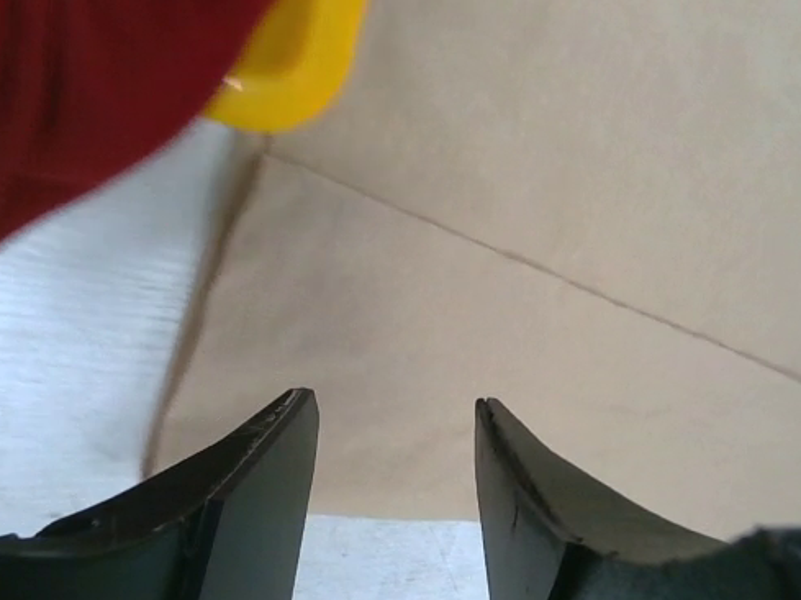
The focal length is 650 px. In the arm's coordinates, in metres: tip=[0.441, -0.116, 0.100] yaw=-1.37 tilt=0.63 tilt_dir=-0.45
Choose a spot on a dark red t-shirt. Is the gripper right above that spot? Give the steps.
Dark red t-shirt: at (54, 56)
Going straight down, the gripper lands at: (304, 300)
Offset right in the picture ≈ -0.056 m
Offset up in the picture ≈ 0.075 m
Picture right, in the arm's axes = (cos(yaw), sin(yaw)) = (cos(-1.37), sin(-1.37)) = (0.199, -0.980)
Picture up, in the arm's axes = (-sin(yaw), cos(yaw)) = (0.980, 0.199)
Move = offset right × picture right + offset up × picture up = -0.056 × (0.199, -0.980) + 0.075 × (0.980, 0.199) = (0.062, 0.070) m
Target = tip + move = (0.441, -0.116) + (0.062, 0.070) = (0.503, -0.046) m
Length of the move = √(0.062² + 0.070²) = 0.094 m
Lined up (within 0.02 m)? 0.094 ≥ 0.02, so no
